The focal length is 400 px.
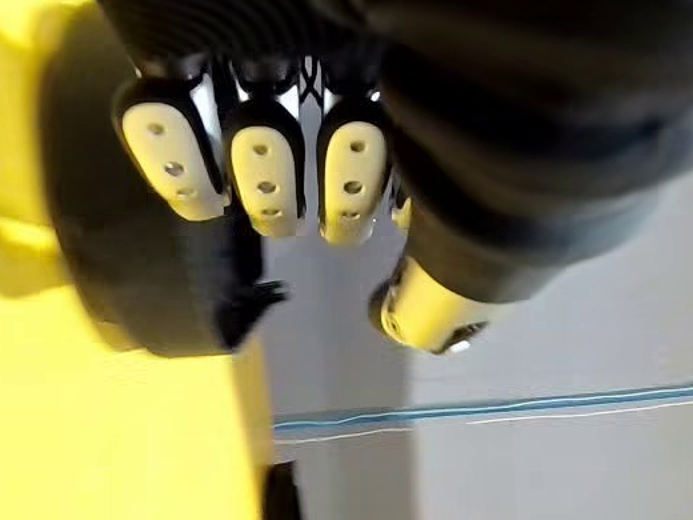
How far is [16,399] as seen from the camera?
9.8 centimetres

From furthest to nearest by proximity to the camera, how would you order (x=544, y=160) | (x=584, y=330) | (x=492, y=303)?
(x=584, y=330) > (x=492, y=303) > (x=544, y=160)

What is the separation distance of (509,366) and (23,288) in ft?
2.92

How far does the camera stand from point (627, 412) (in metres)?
0.91

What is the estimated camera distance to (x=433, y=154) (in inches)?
2.55

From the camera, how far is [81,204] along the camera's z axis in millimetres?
121

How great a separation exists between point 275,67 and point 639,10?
5.8 centimetres

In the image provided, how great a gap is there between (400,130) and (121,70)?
0.10 m

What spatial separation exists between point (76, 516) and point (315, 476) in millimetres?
807

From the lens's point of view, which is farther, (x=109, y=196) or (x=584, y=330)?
(x=584, y=330)

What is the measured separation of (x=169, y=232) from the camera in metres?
0.13

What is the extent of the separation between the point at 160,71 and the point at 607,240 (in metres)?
0.09

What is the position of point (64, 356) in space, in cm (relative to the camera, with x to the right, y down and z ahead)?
(-8.7, 3.0, 11.7)

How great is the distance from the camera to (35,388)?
10.4 cm

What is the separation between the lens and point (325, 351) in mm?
778

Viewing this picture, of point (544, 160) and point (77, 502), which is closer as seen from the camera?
point (544, 160)

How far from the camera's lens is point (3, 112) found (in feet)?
0.34

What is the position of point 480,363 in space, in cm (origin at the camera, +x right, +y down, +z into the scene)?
(27.9, 21.7, 83.9)

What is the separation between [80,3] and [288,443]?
81.8 cm

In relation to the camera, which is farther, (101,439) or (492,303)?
(101,439)

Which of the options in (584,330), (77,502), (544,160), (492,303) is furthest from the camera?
(584,330)

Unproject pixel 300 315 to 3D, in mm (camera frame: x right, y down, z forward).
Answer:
(-90, 106, 754)

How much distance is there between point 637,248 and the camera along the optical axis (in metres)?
0.84
